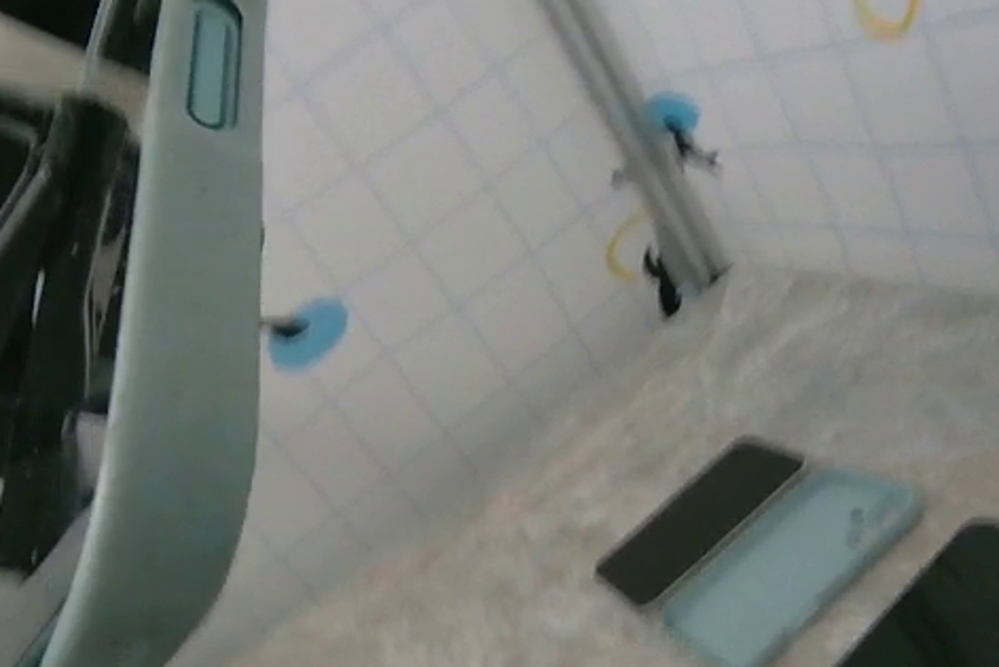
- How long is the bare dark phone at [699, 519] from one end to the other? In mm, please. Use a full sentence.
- Taking its longest dimension, the bare dark phone at [699, 519] measures about 141 millimetres.
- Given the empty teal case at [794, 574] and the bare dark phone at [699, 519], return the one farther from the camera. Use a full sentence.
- Between the empty teal case at [794, 574] and the bare dark phone at [699, 519], the more distant from the lens is the bare dark phone.
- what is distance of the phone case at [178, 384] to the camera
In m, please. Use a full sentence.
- Looking through the camera, the phone case at [178, 384] is about 0.065 metres away.
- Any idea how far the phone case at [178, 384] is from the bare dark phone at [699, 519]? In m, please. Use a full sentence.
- The Euclidean distance from the phone case at [178, 384] to the bare dark phone at [699, 519] measures 0.517 metres.
